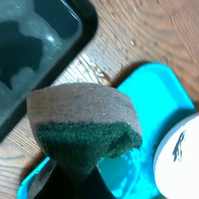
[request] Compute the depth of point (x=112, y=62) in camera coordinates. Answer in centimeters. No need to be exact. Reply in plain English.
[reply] The distance from the camera to point (x=112, y=62) is 26 centimeters.
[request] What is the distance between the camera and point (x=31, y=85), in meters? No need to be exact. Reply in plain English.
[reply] Point (x=31, y=85) lies at roughly 0.22 meters from the camera.
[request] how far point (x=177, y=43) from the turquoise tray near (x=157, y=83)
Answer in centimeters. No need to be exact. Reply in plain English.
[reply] Straight-line distance, point (x=177, y=43) to the turquoise tray near (x=157, y=83): 7 centimeters.
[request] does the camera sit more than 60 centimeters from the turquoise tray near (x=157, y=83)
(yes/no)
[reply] No.
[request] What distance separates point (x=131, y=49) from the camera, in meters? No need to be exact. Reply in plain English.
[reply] The estimated depth of point (x=131, y=49) from the camera is 0.26 meters.
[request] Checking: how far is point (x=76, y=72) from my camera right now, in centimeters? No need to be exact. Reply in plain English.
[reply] From where the picture was taken, point (x=76, y=72) is about 24 centimeters away.
